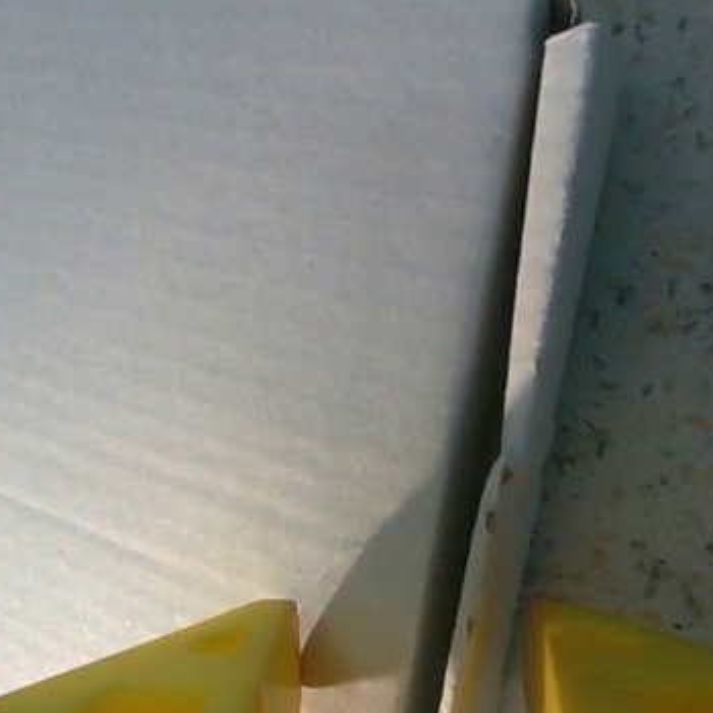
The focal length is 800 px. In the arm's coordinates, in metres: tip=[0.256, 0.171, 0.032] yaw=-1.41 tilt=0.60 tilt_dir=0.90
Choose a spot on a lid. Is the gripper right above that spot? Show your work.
Lid: pixel (115, 257)
Going straight down, the gripper lands at: (414, 642)
Error right in the picture ≈ -0.049 m
Error up in the picture ≈ 0.047 m
Picture right, in the arm's axes = (cos(yaw), sin(yaw)) = (cos(-1.41), sin(-1.41)) = (0.160, -0.987)
Picture up, in the arm's axes = (-sin(yaw), cos(yaw)) = (0.987, 0.160)
Move = error right × picture right + error up × picture up = -0.049 × (0.160, -0.987) + 0.047 × (0.987, 0.160) = (0.039, 0.056) m
New position = tip + move = (0.256, 0.171) + (0.039, 0.056) = (0.295, 0.227) m
Distance to move = √(0.039² + 0.056²) = 0.068 m
Lined up (within 0.02 m)? 0.068 ≥ 0.02, so no
